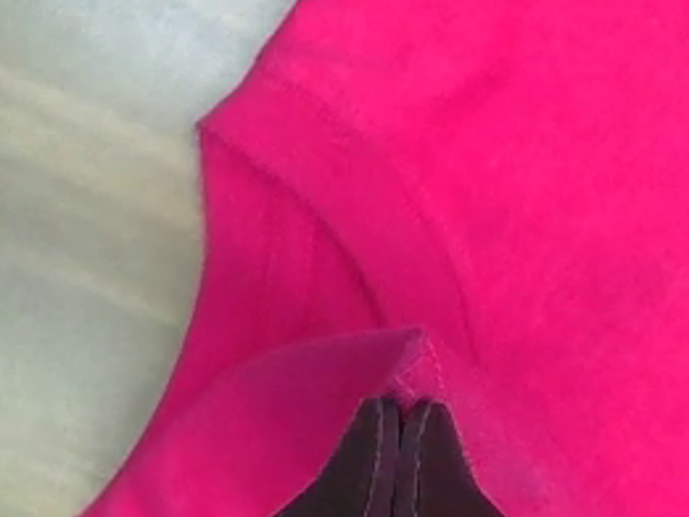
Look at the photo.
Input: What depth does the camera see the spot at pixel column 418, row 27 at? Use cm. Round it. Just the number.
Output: 25
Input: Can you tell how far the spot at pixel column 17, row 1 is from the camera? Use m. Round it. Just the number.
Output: 0.25
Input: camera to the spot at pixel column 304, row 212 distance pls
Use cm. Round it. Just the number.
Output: 26
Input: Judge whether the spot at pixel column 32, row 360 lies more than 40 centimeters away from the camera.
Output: Nope
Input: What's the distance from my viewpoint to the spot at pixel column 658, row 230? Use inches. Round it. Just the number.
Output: 10
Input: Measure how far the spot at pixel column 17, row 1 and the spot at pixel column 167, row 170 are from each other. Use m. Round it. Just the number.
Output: 0.05
